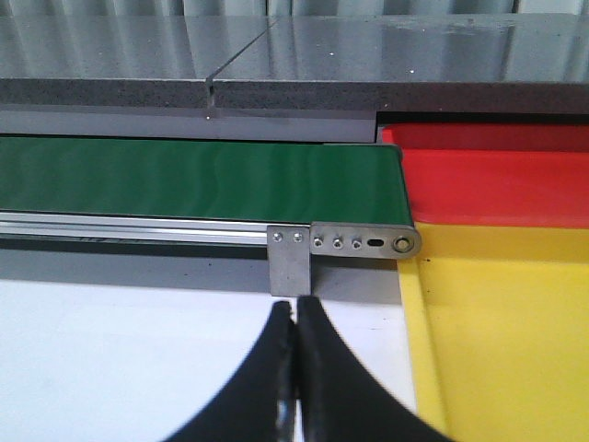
How far forward is the metal bracket @ (289,257), measured from the fingertips along where the gripper points?
1. 31.2 centimetres 2. 21.8 centimetres
2
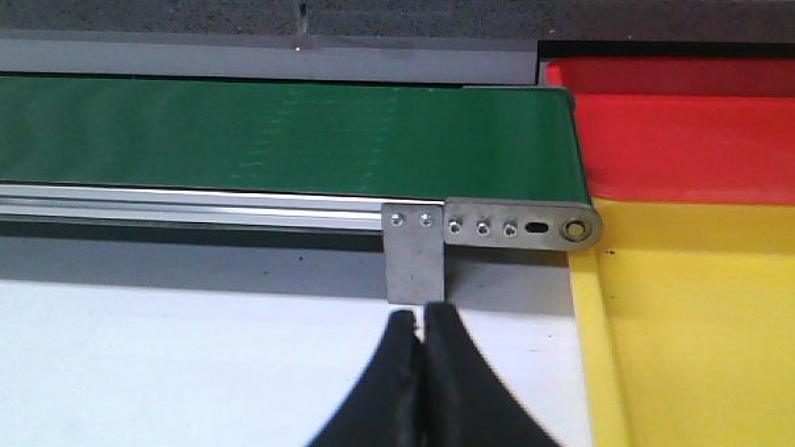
How far forward is the yellow tray @ (707,304), measured from the fingertips along where the gripper points?
1. 21.8 centimetres 2. 8.9 centimetres 3. 13.9 centimetres 4. 5.7 centimetres
1
